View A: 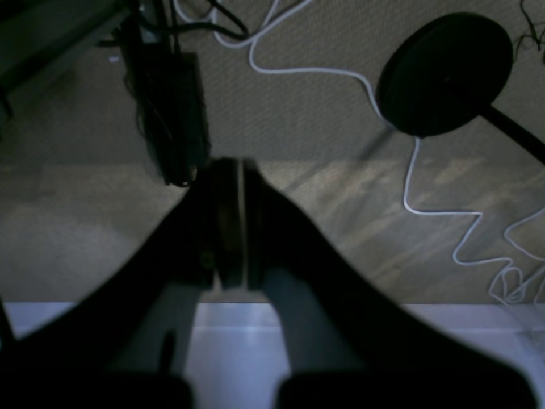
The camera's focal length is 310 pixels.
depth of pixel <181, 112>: 55.9 centimetres
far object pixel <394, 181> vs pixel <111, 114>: Pixel <394, 181>
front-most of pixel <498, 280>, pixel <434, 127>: Pixel <434, 127>
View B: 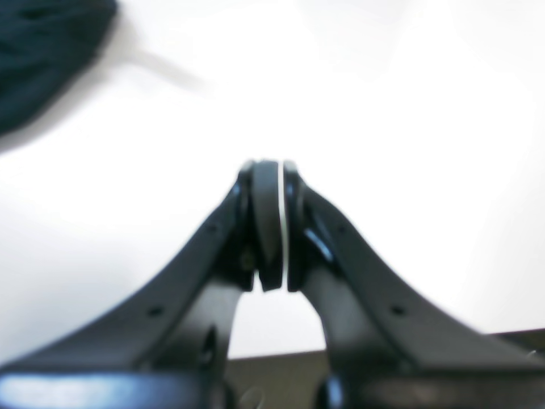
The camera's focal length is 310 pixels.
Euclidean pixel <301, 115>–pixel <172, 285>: 25.1 centimetres
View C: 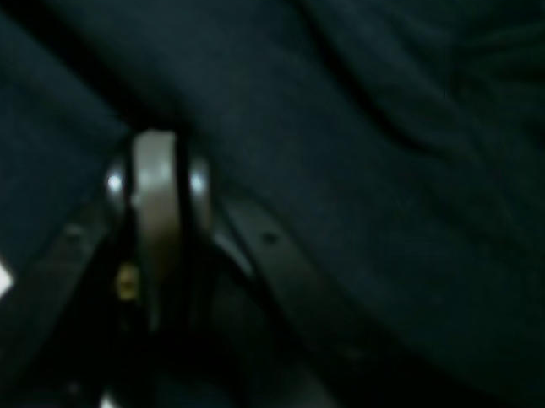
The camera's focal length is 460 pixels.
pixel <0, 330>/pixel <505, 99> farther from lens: Pixel <505, 99>
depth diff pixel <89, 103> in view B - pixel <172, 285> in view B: 21.0 centimetres
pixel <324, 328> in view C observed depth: 6.5 centimetres
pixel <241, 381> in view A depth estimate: 99.5 centimetres
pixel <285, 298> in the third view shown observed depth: 6.9 centimetres
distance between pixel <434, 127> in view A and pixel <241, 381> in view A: 90.1 centimetres
